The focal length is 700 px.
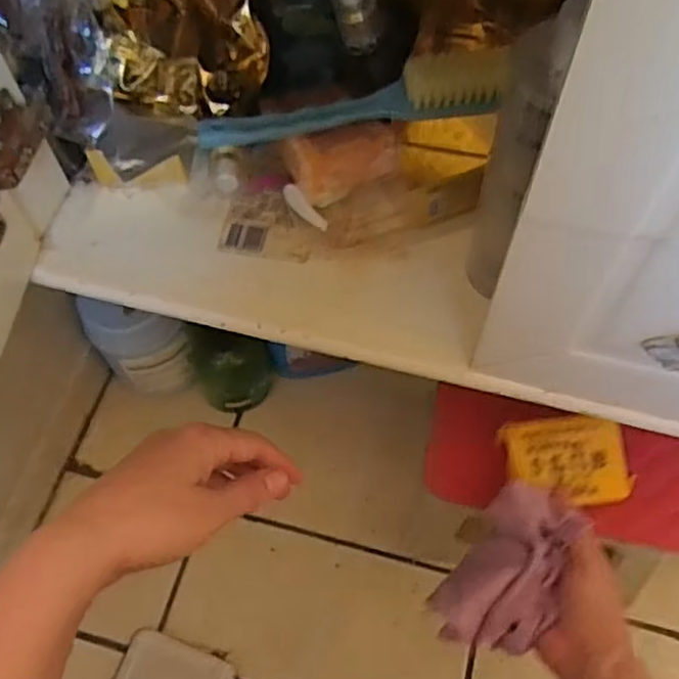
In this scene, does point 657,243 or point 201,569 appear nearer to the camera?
point 657,243

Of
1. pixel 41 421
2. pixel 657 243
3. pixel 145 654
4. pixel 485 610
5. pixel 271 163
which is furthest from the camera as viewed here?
pixel 41 421

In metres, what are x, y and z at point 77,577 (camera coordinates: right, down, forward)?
(-0.111, 0.101, 0.294)

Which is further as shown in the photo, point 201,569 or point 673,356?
point 201,569

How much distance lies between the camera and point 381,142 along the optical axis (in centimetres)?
47.8

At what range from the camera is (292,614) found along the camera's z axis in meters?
0.733

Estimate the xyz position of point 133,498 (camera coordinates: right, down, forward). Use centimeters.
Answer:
(-9.6, 7.4, 32.4)

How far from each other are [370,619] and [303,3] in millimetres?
580

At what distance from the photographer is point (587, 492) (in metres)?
0.529

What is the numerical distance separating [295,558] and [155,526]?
45.9 cm

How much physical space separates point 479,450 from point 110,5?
436mm

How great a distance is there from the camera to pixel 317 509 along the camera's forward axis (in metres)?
0.803

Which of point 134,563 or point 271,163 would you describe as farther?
point 271,163

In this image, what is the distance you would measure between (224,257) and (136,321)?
0.259 m

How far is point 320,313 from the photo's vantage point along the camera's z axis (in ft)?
1.622

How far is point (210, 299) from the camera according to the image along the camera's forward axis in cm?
49.9

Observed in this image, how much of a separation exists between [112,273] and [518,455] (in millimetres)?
331

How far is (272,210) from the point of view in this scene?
53.9 cm

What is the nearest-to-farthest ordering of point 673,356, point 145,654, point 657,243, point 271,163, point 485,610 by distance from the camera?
point 657,243 < point 673,356 < point 485,610 < point 271,163 < point 145,654

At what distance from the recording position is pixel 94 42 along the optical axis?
0.494 metres

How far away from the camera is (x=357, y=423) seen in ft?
2.673

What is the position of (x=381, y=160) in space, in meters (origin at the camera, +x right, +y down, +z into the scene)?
(0.029, -0.123, 0.484)

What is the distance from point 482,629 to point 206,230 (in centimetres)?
35.1
